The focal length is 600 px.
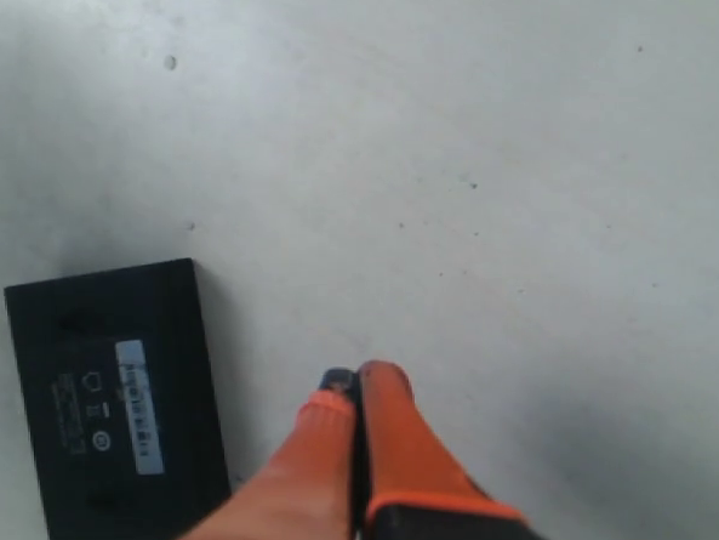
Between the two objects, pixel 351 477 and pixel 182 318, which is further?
pixel 182 318

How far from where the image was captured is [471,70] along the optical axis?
0.167 meters

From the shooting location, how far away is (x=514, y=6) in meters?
0.162

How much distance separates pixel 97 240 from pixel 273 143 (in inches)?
2.81

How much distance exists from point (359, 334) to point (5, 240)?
0.435 ft

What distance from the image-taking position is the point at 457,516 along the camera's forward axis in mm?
69

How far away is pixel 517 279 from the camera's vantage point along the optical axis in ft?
0.555

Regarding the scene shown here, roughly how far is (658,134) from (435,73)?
0.062 meters

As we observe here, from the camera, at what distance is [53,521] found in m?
0.190

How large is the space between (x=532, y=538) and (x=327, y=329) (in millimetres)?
123

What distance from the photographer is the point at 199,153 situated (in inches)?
7.53

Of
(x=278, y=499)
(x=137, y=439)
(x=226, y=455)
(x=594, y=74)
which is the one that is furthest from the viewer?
(x=226, y=455)

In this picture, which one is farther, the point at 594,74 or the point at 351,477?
the point at 594,74

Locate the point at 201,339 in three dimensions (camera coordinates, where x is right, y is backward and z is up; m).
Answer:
(-0.051, -0.194, -0.022)

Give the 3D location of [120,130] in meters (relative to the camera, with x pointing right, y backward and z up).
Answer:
(-0.079, -0.198, 0.046)

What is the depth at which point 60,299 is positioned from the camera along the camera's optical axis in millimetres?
182

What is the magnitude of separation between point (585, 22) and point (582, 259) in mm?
63

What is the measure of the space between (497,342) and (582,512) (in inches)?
2.07

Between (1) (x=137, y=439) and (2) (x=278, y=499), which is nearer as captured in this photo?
(2) (x=278, y=499)

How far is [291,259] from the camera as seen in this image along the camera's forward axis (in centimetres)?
18.6

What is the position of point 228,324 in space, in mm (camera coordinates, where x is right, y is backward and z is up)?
(-42, -194, -18)

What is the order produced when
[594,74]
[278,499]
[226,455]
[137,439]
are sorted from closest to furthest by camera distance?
[278,499]
[594,74]
[137,439]
[226,455]

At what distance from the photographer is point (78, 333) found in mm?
181
